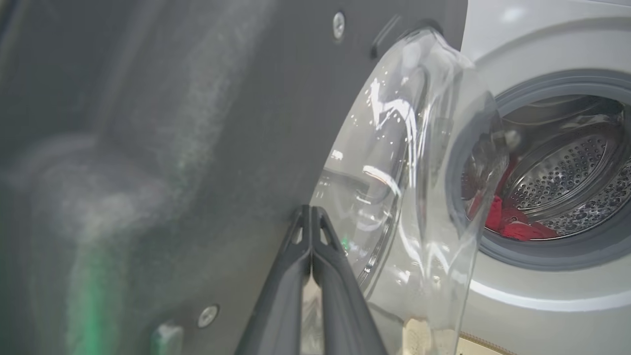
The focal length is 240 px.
Question: What's the depth to pixel x=554, y=81?
Answer: 30.0 centimetres

Question: Between pixel x=546, y=40 and pixel x=540, y=121, which is further from where the shot was taken?
Answer: pixel x=540, y=121

Question: Give me the range from the camera to pixel x=513, y=46.
Answer: 30.1 centimetres

Question: How much distance separates the camera from pixel x=574, y=257?
Answer: 36.1 centimetres

Question: What distance is pixel x=554, y=56 from the camera at?
Answer: 28.8 centimetres

Question: Pixel x=574, y=56 is how far from the camera?
Answer: 27.7 centimetres

